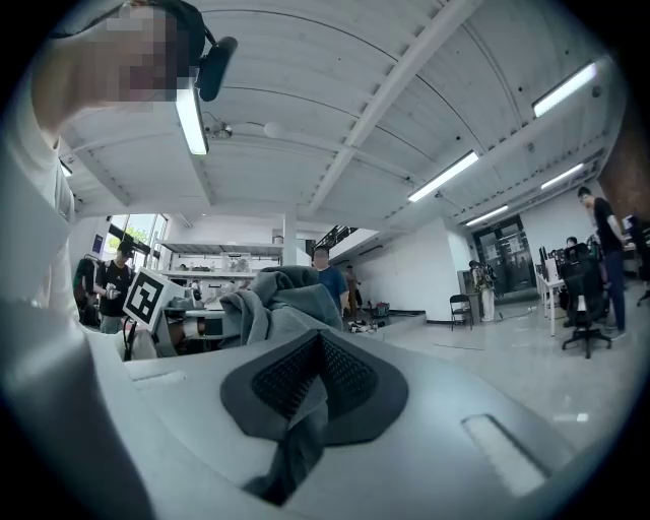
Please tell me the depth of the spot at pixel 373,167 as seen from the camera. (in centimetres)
It's roughly 209.2 centimetres from the lens.
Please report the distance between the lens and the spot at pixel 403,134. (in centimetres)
It's 151.2 centimetres away.
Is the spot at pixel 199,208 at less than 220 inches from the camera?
yes
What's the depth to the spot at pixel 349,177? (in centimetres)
Depth: 231.9 centimetres.
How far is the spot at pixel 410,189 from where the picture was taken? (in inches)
The camera is 102.4 inches from the spot at pixel 410,189.
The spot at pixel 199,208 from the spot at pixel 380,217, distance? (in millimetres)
About 4012 millimetres, straight-line.
